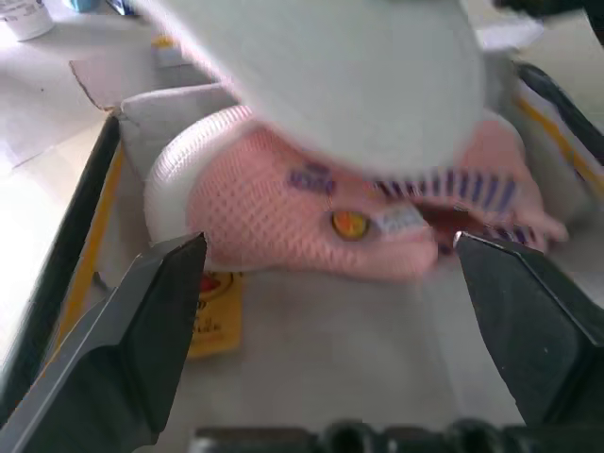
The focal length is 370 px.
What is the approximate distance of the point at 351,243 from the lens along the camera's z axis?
0.145 m

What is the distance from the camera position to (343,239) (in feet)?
0.474

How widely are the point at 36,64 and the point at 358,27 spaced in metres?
0.320

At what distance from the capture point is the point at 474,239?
9.4cm

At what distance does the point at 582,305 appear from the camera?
2.50 inches

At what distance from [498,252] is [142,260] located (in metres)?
0.076

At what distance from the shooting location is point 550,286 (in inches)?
2.65

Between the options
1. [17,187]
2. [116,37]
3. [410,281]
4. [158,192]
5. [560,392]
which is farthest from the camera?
[116,37]

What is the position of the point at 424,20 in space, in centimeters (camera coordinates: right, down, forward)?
(4.0, -6.9, 12.1)

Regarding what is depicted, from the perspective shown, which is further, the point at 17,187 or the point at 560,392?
the point at 17,187

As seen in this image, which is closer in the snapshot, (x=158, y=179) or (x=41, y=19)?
(x=158, y=179)

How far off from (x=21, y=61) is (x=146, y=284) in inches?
14.00

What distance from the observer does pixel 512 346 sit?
7.5 centimetres

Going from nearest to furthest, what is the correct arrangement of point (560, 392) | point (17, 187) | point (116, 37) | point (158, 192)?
point (560, 392), point (158, 192), point (17, 187), point (116, 37)

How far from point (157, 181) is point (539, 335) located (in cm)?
12.3

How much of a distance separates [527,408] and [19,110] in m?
0.348

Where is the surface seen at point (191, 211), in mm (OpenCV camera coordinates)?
(-40, -6, 134)

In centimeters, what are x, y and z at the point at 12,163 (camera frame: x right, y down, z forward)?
(-19.1, -4.3, 24.1)

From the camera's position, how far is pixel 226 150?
0.135 meters

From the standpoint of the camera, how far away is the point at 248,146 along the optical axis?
0.136 m

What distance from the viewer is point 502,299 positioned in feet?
0.260

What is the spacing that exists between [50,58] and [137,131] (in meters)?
0.240

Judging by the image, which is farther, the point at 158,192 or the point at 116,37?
the point at 116,37
